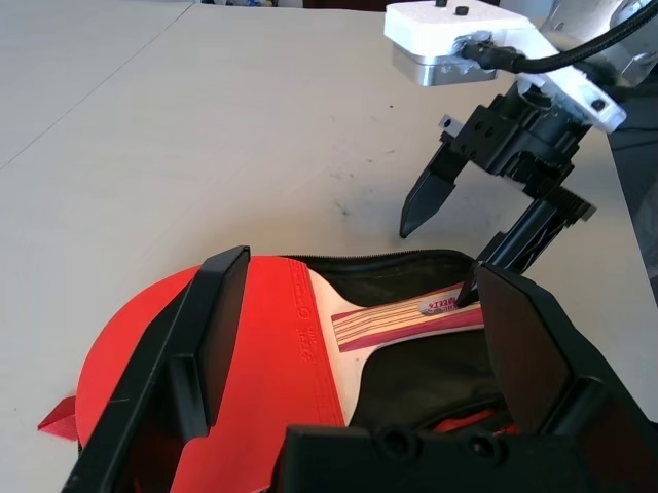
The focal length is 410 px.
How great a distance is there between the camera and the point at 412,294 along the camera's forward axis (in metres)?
0.283

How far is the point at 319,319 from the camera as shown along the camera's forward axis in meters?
0.270

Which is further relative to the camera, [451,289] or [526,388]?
[451,289]

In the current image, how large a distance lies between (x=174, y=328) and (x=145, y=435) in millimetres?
23

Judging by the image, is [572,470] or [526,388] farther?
[526,388]

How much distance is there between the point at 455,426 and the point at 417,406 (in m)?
0.023

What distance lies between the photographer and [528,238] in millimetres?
212

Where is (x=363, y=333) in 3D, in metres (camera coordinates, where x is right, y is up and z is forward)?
(0.023, -0.055, 0.263)

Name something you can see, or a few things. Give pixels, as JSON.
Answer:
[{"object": "ping-pong paddle", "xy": [269, 354]}]

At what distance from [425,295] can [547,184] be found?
100mm

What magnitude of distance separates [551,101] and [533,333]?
16.6cm

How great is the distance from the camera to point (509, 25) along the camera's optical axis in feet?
0.601

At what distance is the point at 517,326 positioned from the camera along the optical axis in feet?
0.330

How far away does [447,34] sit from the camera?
0.178 m

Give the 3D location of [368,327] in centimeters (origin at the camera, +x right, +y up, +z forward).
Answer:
(2.6, -5.1, 26.5)

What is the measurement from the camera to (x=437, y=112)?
1.389 ft

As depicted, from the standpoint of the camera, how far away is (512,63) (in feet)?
0.565

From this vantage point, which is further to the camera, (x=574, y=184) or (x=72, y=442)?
(x=574, y=184)
